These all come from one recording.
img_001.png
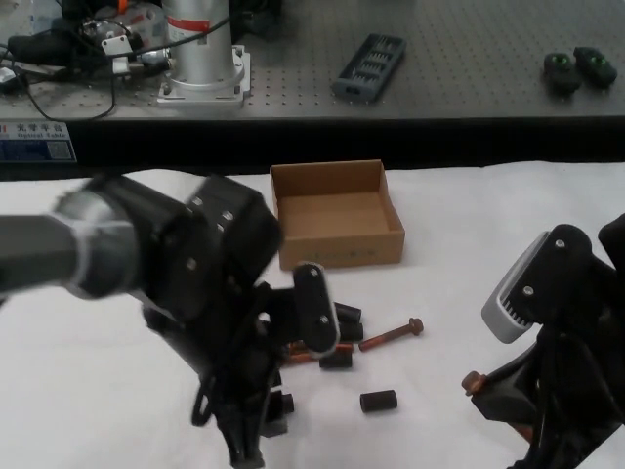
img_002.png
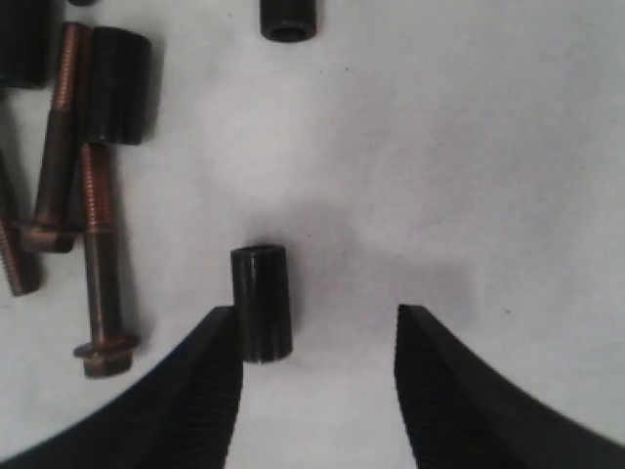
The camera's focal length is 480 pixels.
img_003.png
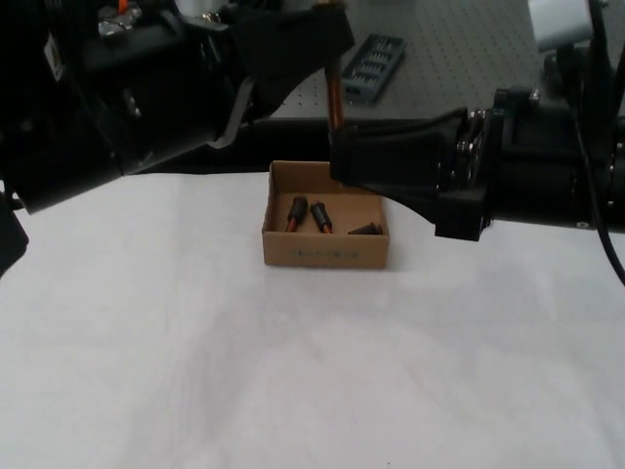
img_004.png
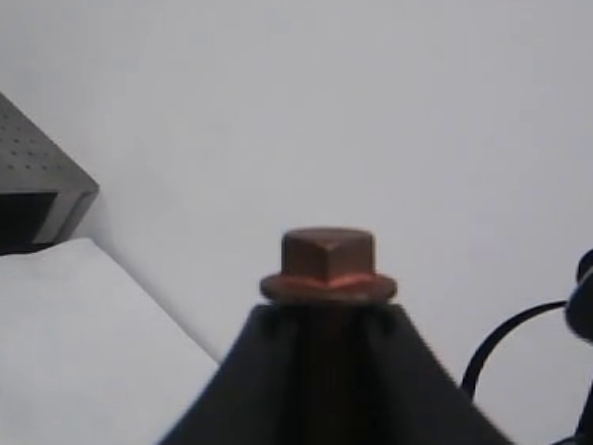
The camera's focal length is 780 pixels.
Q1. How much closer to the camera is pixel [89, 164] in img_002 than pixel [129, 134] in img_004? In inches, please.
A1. 26.3

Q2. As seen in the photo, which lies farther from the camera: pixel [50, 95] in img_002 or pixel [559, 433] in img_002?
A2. pixel [50, 95] in img_002

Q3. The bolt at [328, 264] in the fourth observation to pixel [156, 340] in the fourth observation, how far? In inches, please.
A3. 27.0

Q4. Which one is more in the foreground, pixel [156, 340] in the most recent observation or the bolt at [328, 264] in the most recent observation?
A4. bolt at [328, 264] in the most recent observation

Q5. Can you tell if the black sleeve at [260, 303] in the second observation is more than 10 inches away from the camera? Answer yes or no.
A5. no

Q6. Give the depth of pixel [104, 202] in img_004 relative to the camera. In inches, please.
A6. 32.8

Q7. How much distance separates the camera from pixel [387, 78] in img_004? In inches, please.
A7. 27.1

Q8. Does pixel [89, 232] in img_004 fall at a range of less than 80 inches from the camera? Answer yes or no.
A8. yes

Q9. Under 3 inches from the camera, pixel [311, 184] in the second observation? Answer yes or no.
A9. no

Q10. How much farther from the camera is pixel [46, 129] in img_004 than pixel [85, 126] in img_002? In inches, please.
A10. 28.1

